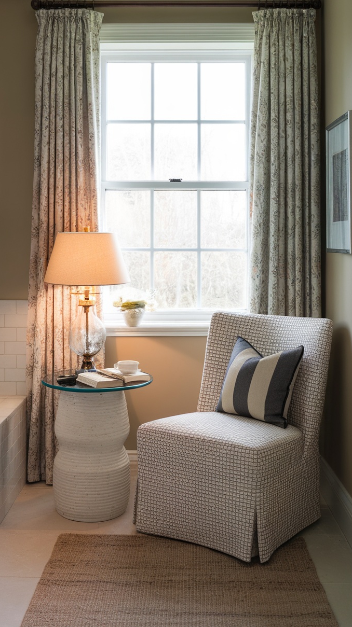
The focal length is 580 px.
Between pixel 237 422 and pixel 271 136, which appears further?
pixel 271 136

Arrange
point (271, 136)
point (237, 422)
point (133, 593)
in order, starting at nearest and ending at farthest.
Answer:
1. point (133, 593)
2. point (237, 422)
3. point (271, 136)

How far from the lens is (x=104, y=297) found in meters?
3.43

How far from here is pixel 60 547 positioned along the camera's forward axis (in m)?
2.46

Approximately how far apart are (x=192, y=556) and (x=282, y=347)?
1.02m

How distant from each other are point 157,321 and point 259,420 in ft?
3.35

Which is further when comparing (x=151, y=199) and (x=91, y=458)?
(x=151, y=199)

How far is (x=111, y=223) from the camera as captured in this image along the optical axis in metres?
3.42

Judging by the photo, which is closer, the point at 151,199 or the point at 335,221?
the point at 335,221

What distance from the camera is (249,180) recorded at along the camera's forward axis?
3.29 m

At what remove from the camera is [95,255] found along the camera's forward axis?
2.79 meters

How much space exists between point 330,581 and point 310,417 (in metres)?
0.67

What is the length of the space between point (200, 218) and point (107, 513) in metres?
1.72

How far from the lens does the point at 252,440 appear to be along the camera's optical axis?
7.71ft

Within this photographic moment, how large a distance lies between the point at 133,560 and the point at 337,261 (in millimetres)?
1686

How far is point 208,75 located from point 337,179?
3.73 feet

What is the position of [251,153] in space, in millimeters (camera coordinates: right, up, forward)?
(416, 883, 3164)

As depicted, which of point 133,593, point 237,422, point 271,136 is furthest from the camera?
point 271,136

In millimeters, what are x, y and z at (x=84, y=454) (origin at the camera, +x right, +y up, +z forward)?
(-431, -662, 2726)

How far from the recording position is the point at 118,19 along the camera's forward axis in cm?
317

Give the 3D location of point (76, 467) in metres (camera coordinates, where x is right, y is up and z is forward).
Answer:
(-0.47, -0.72, 2.71)

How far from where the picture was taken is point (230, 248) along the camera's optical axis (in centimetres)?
341

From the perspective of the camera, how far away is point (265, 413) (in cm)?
257
